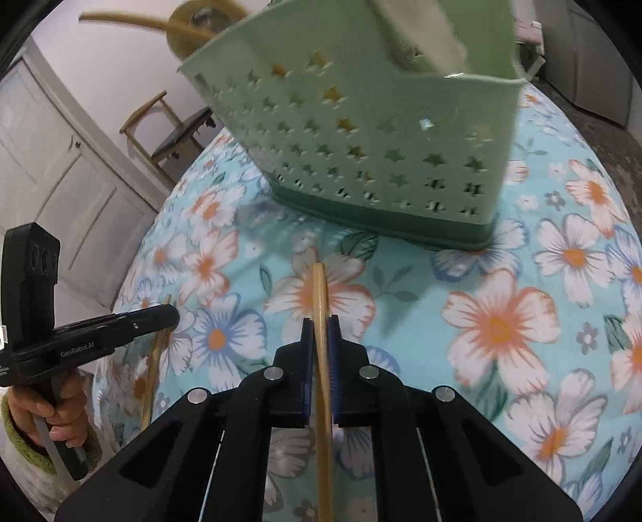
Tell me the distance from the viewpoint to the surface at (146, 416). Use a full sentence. From where the picture was taken, the surface at (146, 416) is about 139 mm away.
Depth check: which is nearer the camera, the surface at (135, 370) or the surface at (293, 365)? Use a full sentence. Between the surface at (293, 365) and the surface at (135, 370), the nearer to the camera turns out to be the surface at (293, 365).
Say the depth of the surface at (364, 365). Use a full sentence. The estimated depth of the surface at (364, 365) from the camera is 80 mm.
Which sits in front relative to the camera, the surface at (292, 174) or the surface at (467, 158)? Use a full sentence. Of the surface at (292, 174) and the surface at (467, 158), the lower depth value goes to the surface at (467, 158).
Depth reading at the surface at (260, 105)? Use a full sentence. The depth of the surface at (260, 105) is 103 mm.
